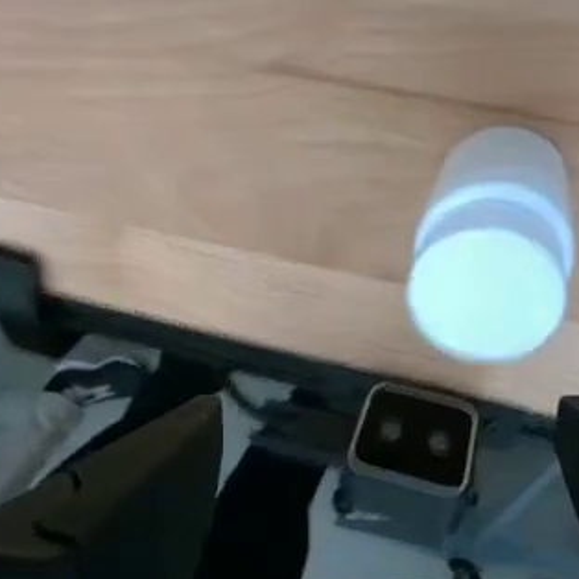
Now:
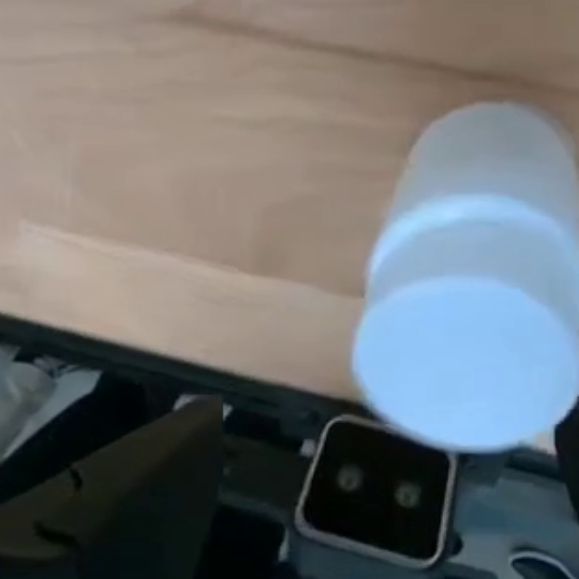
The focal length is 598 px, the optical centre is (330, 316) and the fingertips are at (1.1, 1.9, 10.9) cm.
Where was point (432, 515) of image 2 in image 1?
[459, 455]
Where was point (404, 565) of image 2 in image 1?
[438, 494]
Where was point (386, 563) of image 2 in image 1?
[422, 494]
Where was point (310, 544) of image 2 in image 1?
[360, 479]
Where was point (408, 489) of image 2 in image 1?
[439, 437]
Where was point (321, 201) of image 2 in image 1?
[373, 207]
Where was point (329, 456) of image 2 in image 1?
[373, 412]
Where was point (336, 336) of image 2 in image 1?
[382, 317]
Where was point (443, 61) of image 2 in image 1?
[466, 98]
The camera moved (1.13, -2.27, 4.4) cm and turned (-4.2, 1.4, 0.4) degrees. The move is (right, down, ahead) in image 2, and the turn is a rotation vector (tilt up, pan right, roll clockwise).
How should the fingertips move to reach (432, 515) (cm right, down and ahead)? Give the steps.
Match in image 1: (459, 455)
Lens distortion: small
Without the rotation = (459, 455) rotated by (4.2, -1.4, -0.4) degrees = (443, 408)
Parallax in y = 408 - 515 = -107 px
Pixels from centre = 408 - 316 = 92 px
Depth = (focal length * move down - pixels from centre * move ahead) / parallax = (598 * (-2.27) - 92 * 4.4) / (-107) = (-1357.46 - 404.8) / (-107) = -1762.26 / (-107) = 16.5 cm
Right of the camera = (x - centre x) * depth / focal length = (432 - 330) * 16.5 / 598 = 2.8 cm
Down from the camera = (y - centre y) * depth / focal length = (515 - 316) * 16.5 / 598 = 5.5 cm
From the fingertips = (right, down, depth) - fingertips = (2.8, 5.5, 16.5) - (1.1, 1.9, 10.9) = (1.7, 3.6, 5.6) cm
Would the fingertips close on that exact spot? no
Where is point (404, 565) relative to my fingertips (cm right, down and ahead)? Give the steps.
Match in image 1: (438, 494)
Lens distortion: small
Without the rotation = (438, 494) rotated by (4.2, -1.4, -0.4) degrees = (422, 446)
Parallax in y = 446 - 565 = -119 px
Pixels from centre = 446 - 316 = 130 px
Depth = (focal length * move down - pixels from centre * move ahead) / parallax = (598 * (-2.27) - 130 * 4.4) / (-119) = (-1357.46 - 572) / (-119) = -1929.46 / (-119) = 16.2 cm
Right of the camera = (x - centre x) * depth / focal length = (404 - 330) * 16.2 / 598 = 2.0 cm
Down from the camera = (y - centre y) * depth / focal length = (565 - 316) * 16.2 / 598 = 6.7 cm
From the fingertips = (right, down, depth) - fingertips = (2.0, 6.7, 16.2) - (1.1, 1.9, 10.9) = (0.9, 4.8, 5.3) cm
Would the fingertips close on that exact spot? no
